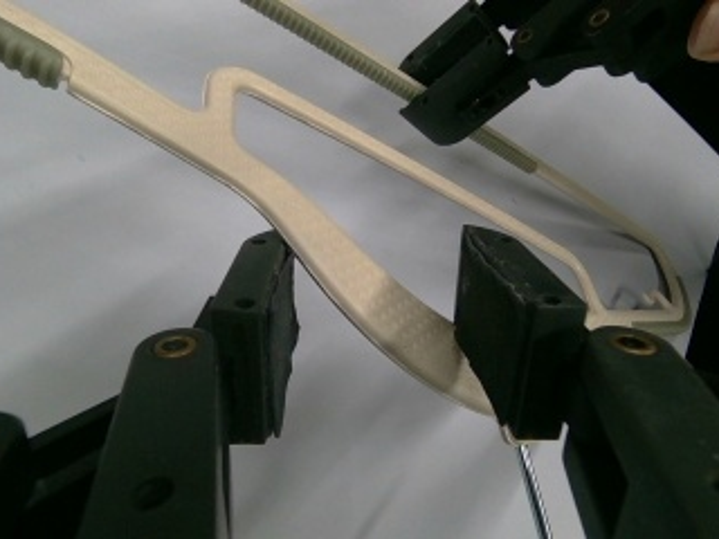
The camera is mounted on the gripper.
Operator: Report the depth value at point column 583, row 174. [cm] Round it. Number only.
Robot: 30
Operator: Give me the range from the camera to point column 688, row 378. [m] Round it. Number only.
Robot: 0.07
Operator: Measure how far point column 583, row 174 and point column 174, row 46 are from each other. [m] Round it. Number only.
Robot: 0.24
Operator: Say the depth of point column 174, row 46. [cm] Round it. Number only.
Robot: 18
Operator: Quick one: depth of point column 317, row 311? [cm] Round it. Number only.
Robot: 16
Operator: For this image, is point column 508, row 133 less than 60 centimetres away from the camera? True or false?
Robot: True
